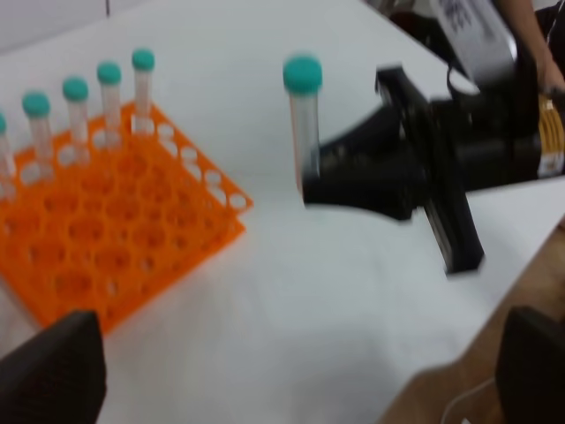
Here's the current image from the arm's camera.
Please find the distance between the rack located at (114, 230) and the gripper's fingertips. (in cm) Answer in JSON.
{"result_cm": 38.0}

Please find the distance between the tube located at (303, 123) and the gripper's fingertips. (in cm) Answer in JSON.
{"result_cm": 18.8}

